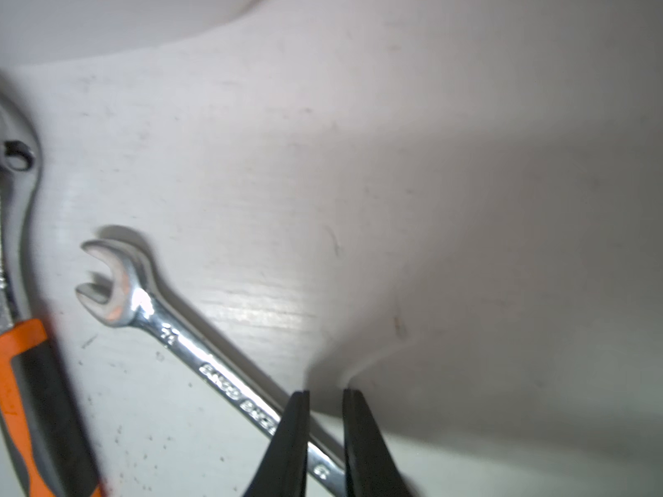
camera to the spot at (35, 417) distance pls
Use a full sentence. -> The image puts the spot at (35, 417) at a depth of 10.1 cm.
camera to the spot at (409, 247) distance pls
Use a full sentence. -> The image puts the spot at (409, 247) at a depth of 8.0 cm.
camera to the spot at (649, 108) distance pls
Use a full sentence. -> The image puts the spot at (649, 108) at a depth of 6.5 cm.
camera to the spot at (93, 100) distance pls
Use a full sentence. -> The image puts the spot at (93, 100) at a depth of 8.0 cm.
camera to the spot at (335, 78) distance pls
Use a full sentence. -> The image puts the spot at (335, 78) at a depth of 7.2 cm.
camera to the spot at (81, 37) distance pls
Use a full sentence. -> The image puts the spot at (81, 37) at a depth of 7.6 cm.
Guess how far the spot at (32, 430) is from the lens. Use a full sentence. -> Relative to the camera, the spot at (32, 430) sits at a depth of 10.2 cm.
How far from the spot at (81, 37) is the spot at (335, 78)? Use a full sentence. -> The distance of the spot at (335, 78) from the spot at (81, 37) is about 7.3 cm.
